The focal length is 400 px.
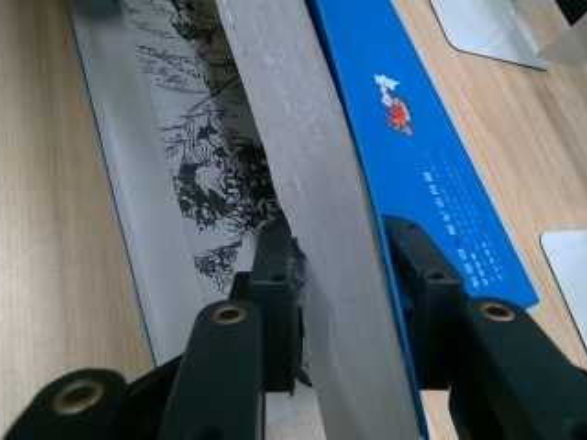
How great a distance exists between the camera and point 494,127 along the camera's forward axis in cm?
28.6

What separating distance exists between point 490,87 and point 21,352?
0.333 metres

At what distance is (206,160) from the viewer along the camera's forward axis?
0.159m

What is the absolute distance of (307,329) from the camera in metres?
0.084

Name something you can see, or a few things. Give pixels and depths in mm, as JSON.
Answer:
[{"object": "raised book cover", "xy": [320, 184], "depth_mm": 84}]

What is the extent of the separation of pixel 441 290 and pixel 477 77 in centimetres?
28.8

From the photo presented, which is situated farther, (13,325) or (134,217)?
(134,217)

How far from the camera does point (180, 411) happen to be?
0.049m

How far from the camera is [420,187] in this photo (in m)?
0.169

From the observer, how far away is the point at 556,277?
0.805 feet

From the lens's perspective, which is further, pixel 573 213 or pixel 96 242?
pixel 573 213

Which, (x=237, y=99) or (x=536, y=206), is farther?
(x=536, y=206)

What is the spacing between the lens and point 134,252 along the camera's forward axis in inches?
5.68

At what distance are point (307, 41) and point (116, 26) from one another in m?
0.133

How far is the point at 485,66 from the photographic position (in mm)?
316

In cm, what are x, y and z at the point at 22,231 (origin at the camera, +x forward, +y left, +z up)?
(13.3, 8.9, -0.4)

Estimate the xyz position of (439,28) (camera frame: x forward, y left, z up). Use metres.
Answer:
(0.307, -0.114, 0.150)

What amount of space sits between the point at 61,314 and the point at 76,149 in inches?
2.42
